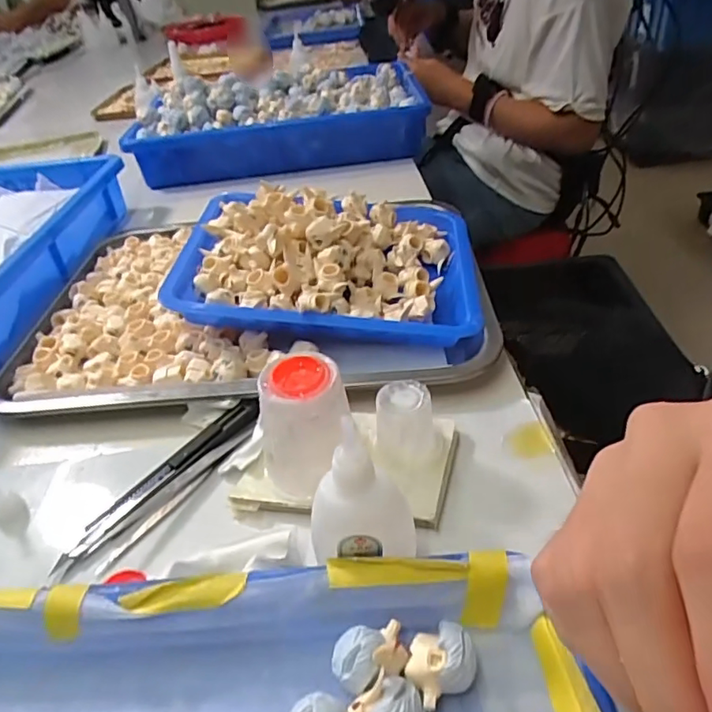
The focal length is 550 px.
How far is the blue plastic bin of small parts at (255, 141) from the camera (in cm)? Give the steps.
Opposite edges: (139, 170), (430, 104)
Real size ≈ 38.7 cm
Size in pixels = √((430 - 139)² + (170 - 104)²) = 298 px
Depth = focal length × real size / size in pixels = 550 × 38.7 / 298 = 71.4 cm
